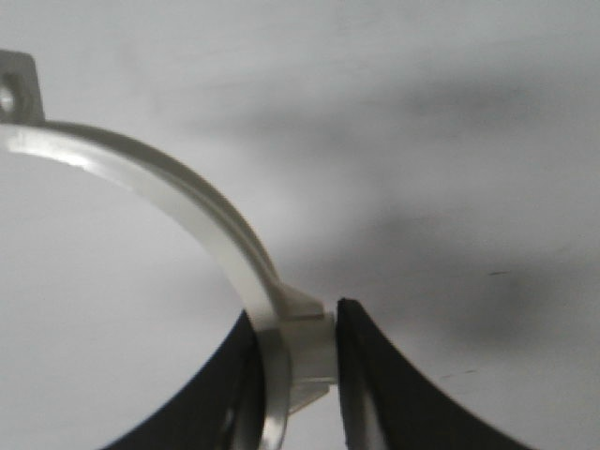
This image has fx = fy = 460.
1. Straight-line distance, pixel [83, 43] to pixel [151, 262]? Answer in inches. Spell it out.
four inches
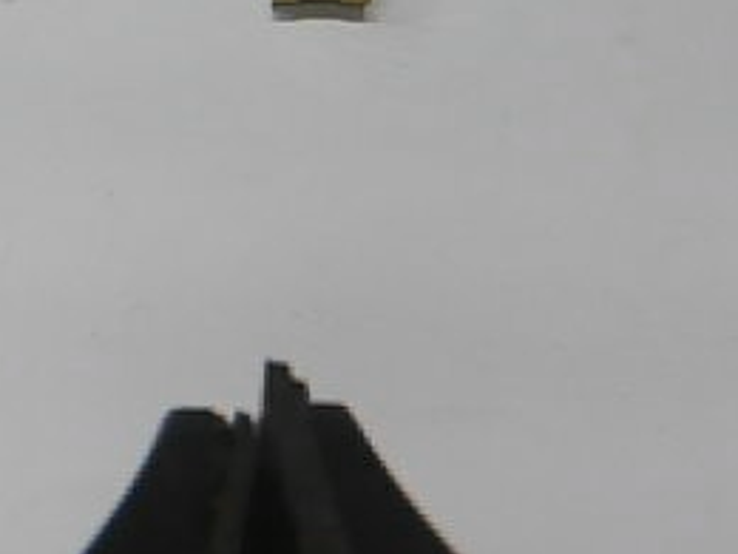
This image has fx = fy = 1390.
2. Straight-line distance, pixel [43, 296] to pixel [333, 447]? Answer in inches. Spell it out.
eleven inches
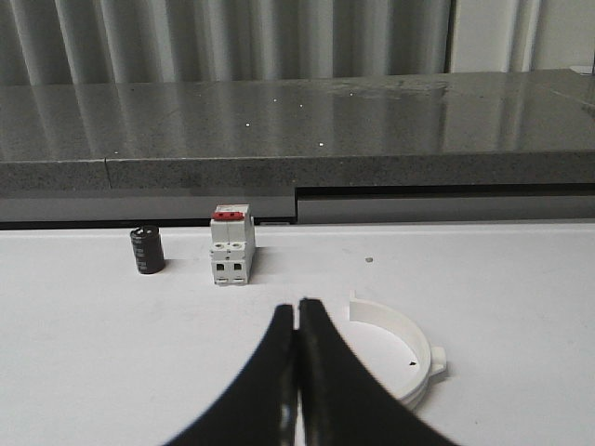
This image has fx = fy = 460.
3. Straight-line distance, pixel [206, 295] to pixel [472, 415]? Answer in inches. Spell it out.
ten inches
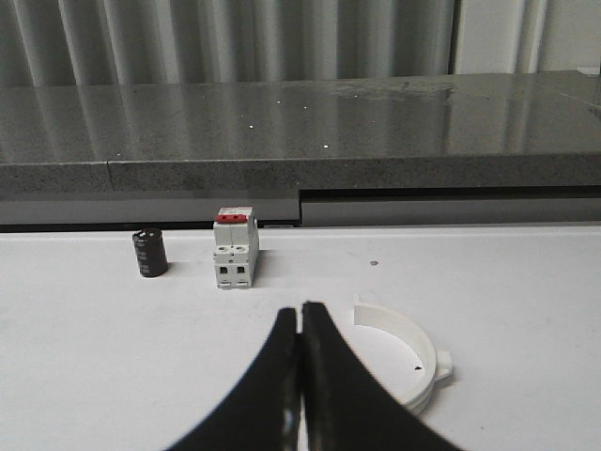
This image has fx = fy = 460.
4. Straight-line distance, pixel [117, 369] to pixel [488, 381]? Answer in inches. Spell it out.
eleven inches
